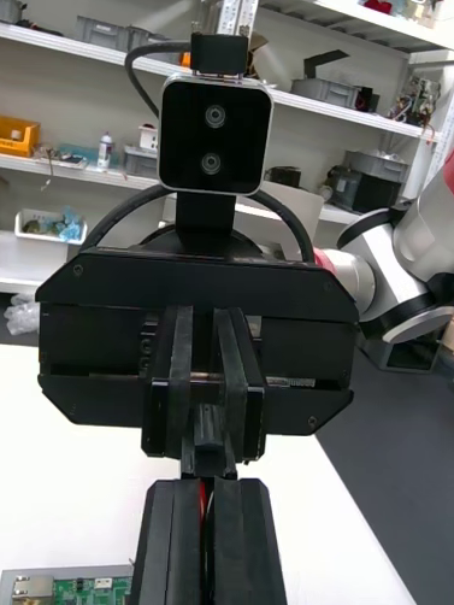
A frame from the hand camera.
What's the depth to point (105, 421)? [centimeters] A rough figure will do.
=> 19 centimeters, roughly.
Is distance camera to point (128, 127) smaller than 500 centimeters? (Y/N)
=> Y
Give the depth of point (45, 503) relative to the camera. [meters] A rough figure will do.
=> Somewhere near 0.59 meters.
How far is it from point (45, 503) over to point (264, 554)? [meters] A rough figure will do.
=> 0.59 meters
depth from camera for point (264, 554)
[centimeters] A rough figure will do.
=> Close to 9 centimeters.
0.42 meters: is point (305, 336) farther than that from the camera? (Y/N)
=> N
